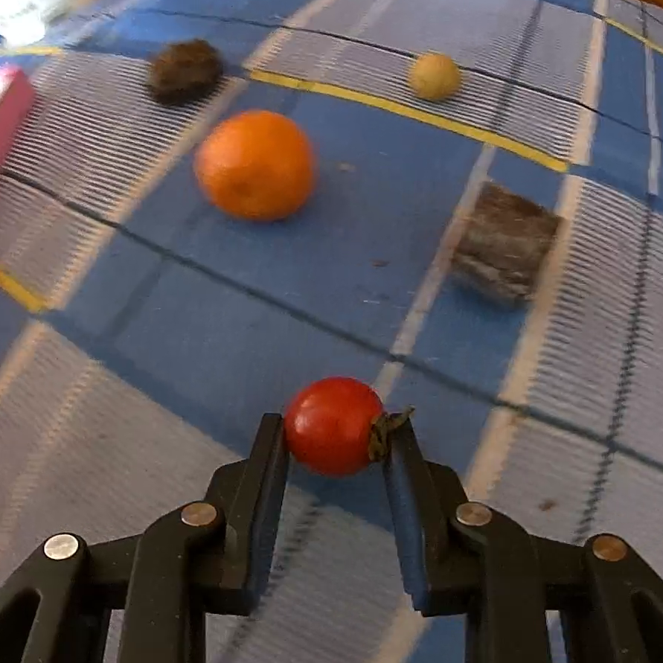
For grasp planning purposes, which is wider in reality, the dark round fruit at pixel (184, 70) or the small red tomato at pixel (333, 426)? the dark round fruit
As the image shows it, is the small tan fruit at pixel (434, 76) left or right of the small red tomato at pixel (333, 426)? right
quick depth q: does the dark round fruit at pixel (184, 70) need to go farther from the cam or closer to the cam to get to the small red tomato at pixel (333, 426)? closer
Quick one: is the small red tomato at pixel (333, 426) closer to the lens than the small tan fruit at pixel (434, 76), or farther? closer
Picture the camera frozen in place: which way must the dark round fruit at pixel (184, 70) move to reach the horizontal centre of the image? right
Answer up or down. In the frame, which way is the small red tomato at pixel (333, 426) from the dark round fruit at pixel (184, 70)? down
To land on the small tan fruit at pixel (434, 76), should the small red tomato at pixel (333, 426) move up or down on screen? up
